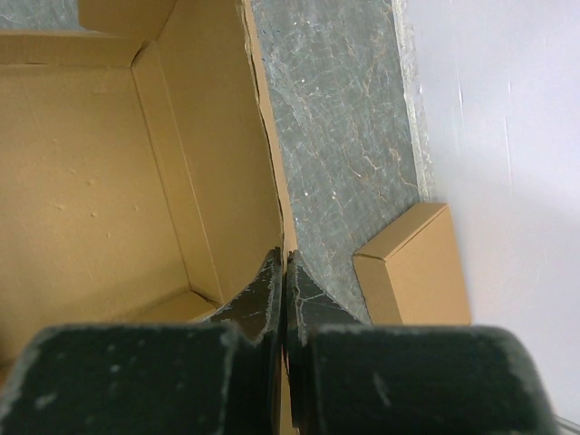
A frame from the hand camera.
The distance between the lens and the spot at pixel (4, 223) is 29.1 centimeters.
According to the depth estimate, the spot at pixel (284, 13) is 44.9 centimeters from the camera.
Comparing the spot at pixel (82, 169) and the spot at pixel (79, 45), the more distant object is the spot at pixel (82, 169).
